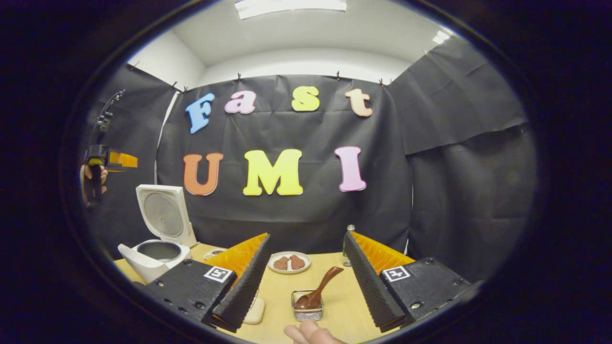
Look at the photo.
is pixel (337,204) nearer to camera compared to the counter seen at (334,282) No
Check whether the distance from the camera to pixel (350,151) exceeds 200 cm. No
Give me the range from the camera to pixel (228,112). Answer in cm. About 88 cm
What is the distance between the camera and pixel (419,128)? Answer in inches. About 29 in
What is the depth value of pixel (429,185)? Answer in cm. About 70 cm
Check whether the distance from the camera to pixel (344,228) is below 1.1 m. Yes
